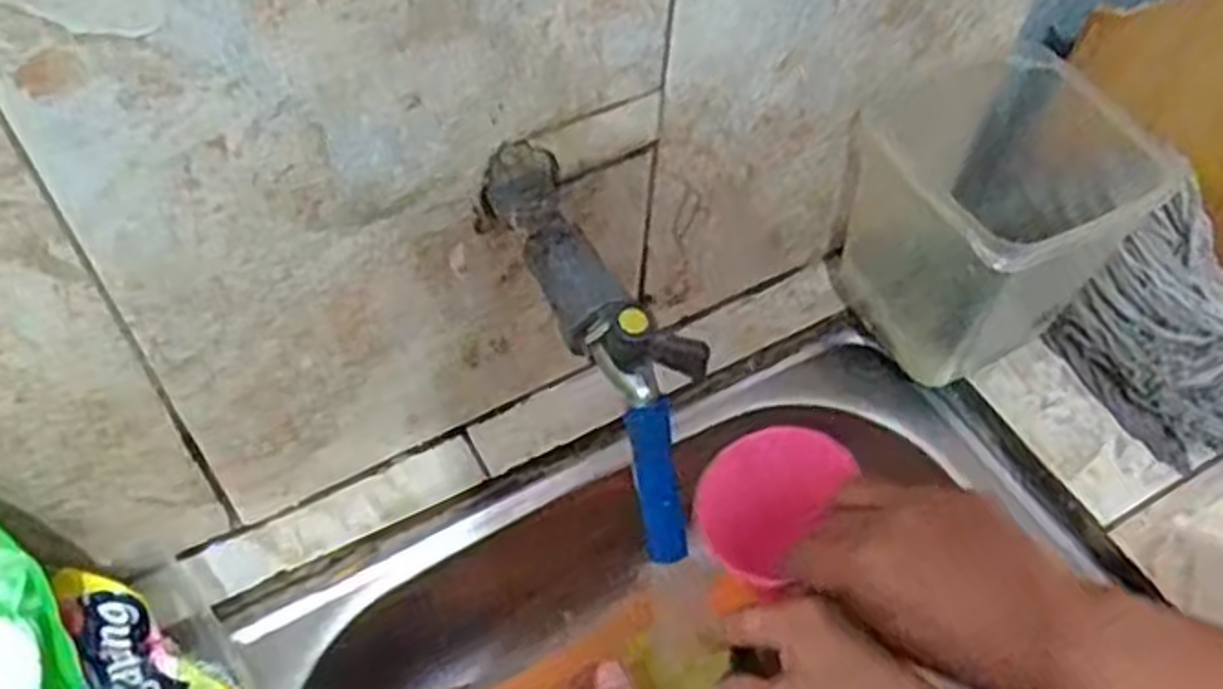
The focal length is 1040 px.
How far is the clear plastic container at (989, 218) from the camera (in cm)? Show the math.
Endpoints: (1088, 82), (860, 317)
Real size ≈ 19.1 cm
Size in pixels = √((1088 − 860)² + (317 − 82)²) = 327 px
Depth = focal length × real size ÷ size in pixels = 1040 × 19.1 ÷ 327 = 60.7 cm
